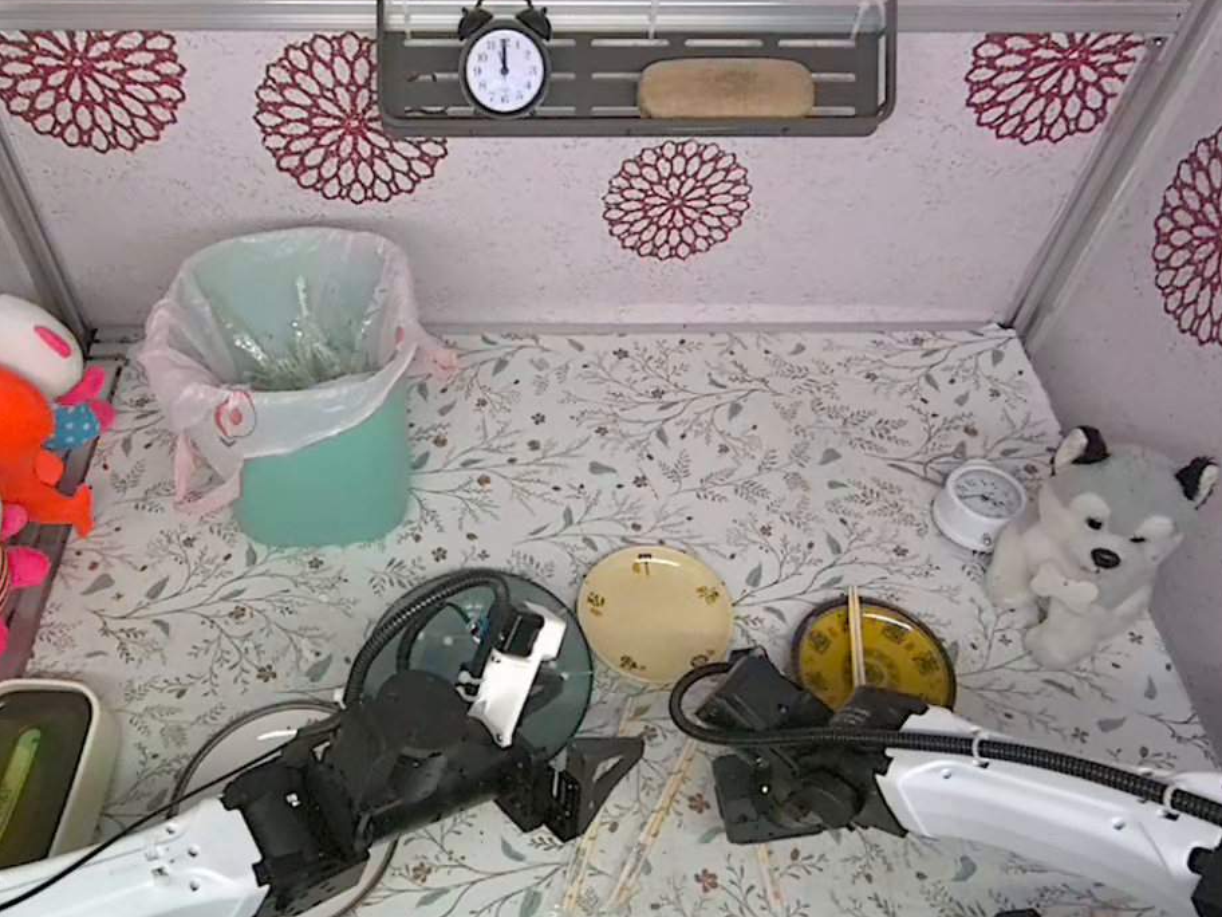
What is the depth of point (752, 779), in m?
0.774
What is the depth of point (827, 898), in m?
0.825
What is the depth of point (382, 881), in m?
0.822
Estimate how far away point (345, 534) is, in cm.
105.7
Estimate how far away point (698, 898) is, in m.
0.824
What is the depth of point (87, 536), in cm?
105.1
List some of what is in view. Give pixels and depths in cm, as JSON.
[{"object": "green trash bin with bag", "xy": [279, 376], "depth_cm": 101.5}, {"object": "white pink plush doll", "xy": [83, 409], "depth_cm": 106.4}]
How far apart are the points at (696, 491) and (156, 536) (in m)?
0.579
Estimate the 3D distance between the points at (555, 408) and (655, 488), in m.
0.159
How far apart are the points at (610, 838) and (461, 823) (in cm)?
12.9
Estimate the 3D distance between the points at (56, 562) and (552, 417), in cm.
55.6
